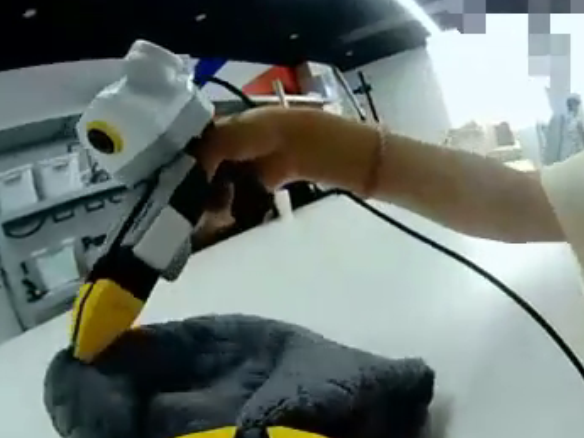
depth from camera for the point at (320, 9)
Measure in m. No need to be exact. 3.87
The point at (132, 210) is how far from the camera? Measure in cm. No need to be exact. 24
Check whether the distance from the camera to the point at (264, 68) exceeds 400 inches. No.
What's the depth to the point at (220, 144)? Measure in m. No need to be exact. 0.23
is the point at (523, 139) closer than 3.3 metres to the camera No.
